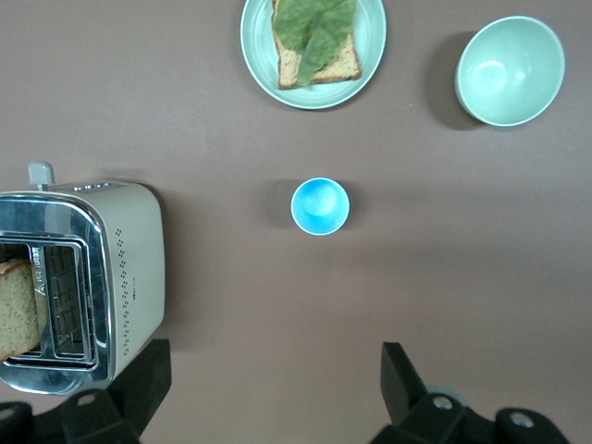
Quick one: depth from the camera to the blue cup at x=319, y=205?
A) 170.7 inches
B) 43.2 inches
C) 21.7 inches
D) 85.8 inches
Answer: C
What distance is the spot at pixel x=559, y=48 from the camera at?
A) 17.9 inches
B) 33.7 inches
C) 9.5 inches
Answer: A
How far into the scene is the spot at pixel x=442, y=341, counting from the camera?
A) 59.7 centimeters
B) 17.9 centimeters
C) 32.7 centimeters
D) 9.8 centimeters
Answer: A
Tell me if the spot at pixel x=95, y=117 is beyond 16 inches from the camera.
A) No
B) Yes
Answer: B
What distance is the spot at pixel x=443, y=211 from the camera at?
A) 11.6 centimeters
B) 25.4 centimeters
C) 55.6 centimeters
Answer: C
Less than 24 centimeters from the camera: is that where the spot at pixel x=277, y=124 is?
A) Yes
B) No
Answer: B
